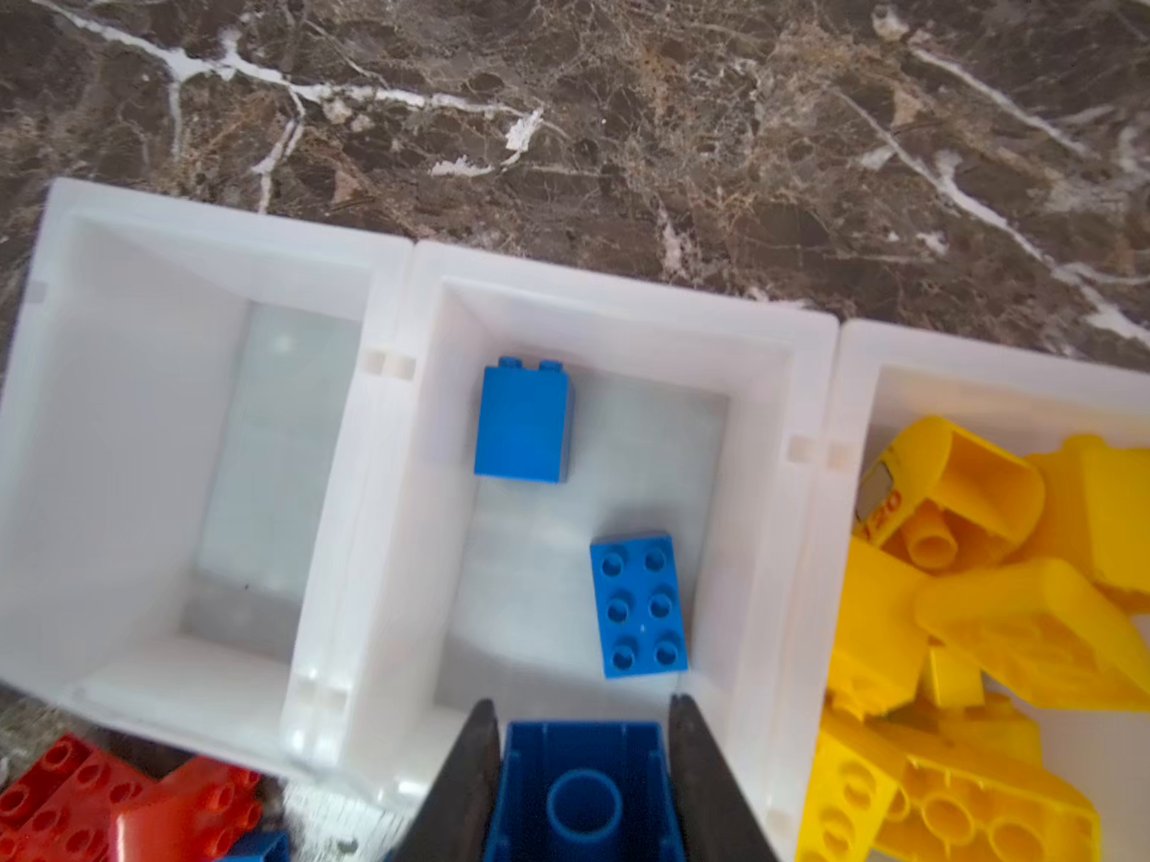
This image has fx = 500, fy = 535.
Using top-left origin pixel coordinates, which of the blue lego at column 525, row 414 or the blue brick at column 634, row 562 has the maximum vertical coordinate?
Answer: the blue brick
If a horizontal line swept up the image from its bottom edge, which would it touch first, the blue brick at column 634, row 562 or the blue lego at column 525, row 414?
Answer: the blue brick
